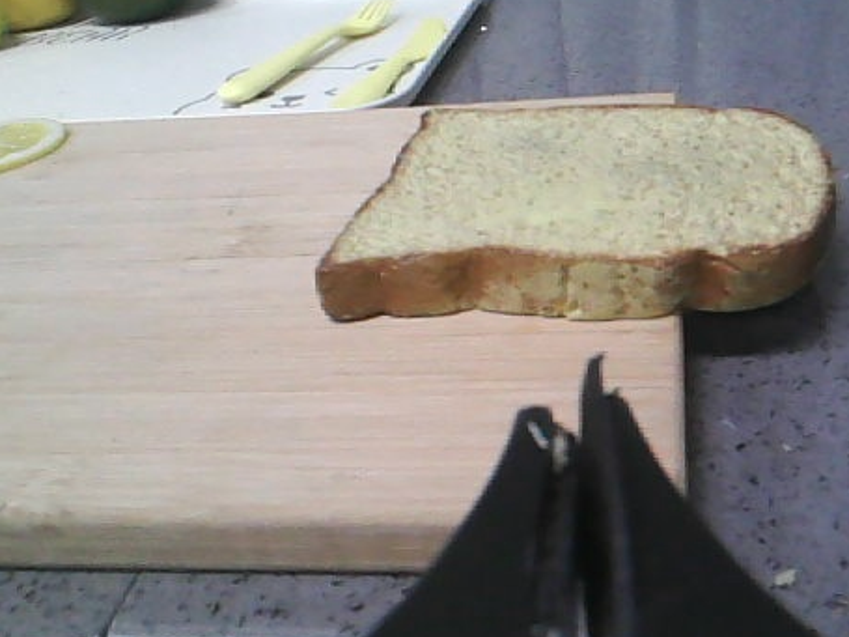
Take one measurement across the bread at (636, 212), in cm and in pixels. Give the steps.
Actual size ≈ 13.8 cm
Edge pixels: (355, 212), (833, 212)
Size in the image = 833 - 355 = 478 px
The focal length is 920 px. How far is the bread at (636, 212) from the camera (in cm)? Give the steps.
Distance = focal length × actual size / size in the image = 920 × 13.8 / 478 = 26.6 cm
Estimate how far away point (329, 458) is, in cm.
20.7
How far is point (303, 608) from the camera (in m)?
0.189
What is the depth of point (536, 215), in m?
0.266
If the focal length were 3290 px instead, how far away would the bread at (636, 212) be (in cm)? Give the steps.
Distance = focal length × actual size / size in the image = 3290 × 13.8 / 478 = 95.0 cm
